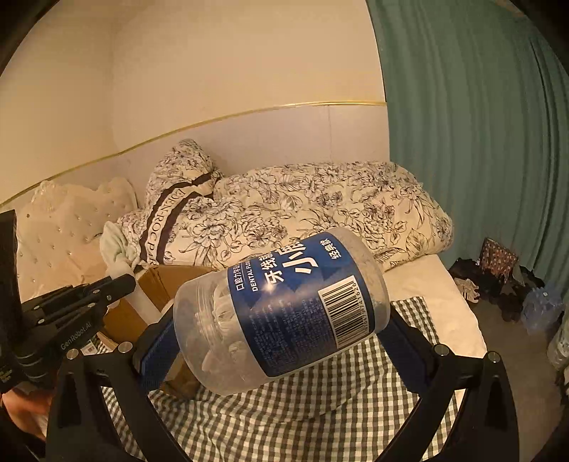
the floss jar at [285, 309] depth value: 7.9 cm
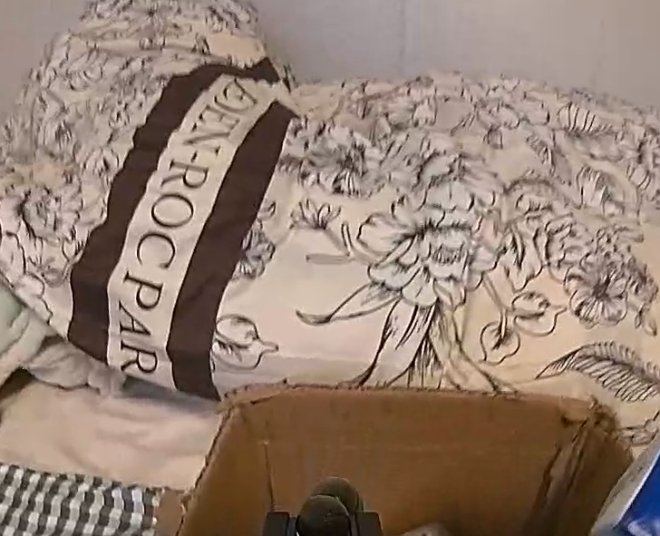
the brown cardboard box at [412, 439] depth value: 31.5 cm
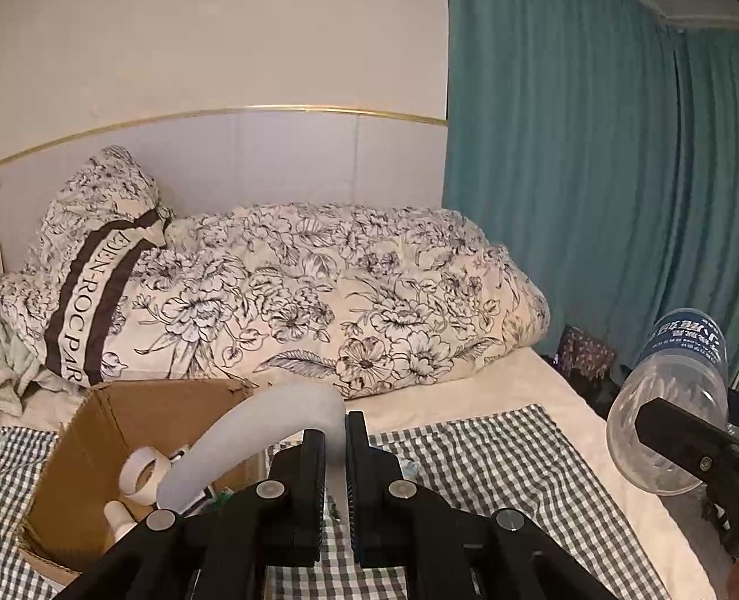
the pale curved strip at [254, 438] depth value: 11.2 cm
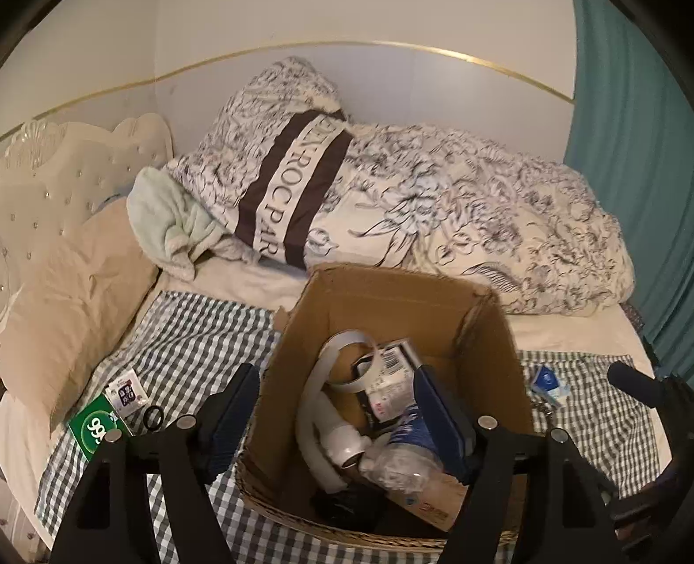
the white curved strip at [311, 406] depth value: 29.2 cm
